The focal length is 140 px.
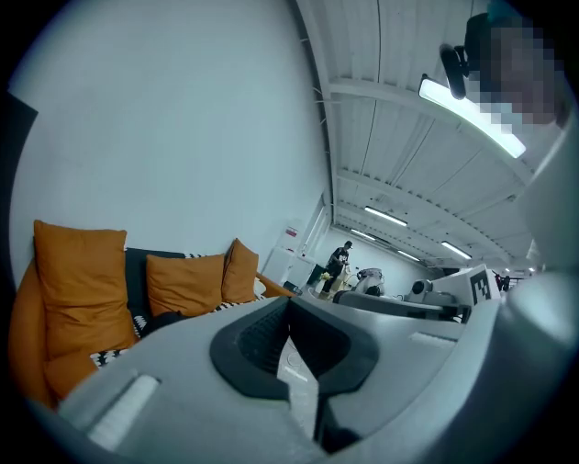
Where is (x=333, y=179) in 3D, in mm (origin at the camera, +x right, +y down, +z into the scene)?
(1020, -1211, 3003)

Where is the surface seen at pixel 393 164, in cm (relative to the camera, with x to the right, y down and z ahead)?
(176.4, -114.9, 188.4)

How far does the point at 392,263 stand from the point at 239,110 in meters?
6.165

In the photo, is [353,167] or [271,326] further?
[353,167]

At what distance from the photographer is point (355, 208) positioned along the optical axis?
424.6 cm

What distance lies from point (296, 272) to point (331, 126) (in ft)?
8.375

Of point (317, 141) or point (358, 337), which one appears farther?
point (317, 141)

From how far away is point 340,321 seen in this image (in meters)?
0.068

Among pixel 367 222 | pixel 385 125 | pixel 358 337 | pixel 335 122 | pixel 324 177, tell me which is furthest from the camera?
pixel 367 222

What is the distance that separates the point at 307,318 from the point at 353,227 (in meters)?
5.502

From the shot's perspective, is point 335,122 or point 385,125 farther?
point 335,122

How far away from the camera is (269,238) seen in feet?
5.658

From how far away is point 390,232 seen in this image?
14.747ft

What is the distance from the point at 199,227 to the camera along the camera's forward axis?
2.671 feet

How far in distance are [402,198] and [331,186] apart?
1799 mm

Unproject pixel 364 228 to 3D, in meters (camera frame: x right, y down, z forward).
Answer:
(2.859, -0.134, 4.884)

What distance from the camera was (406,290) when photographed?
13.728ft

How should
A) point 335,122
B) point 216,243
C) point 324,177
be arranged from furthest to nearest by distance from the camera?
point 324,177, point 335,122, point 216,243

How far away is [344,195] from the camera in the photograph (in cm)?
389.2

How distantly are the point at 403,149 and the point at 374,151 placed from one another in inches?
18.32

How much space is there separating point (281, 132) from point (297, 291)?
7.812ft

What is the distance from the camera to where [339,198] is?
4291 mm

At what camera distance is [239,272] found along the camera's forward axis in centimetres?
109.7
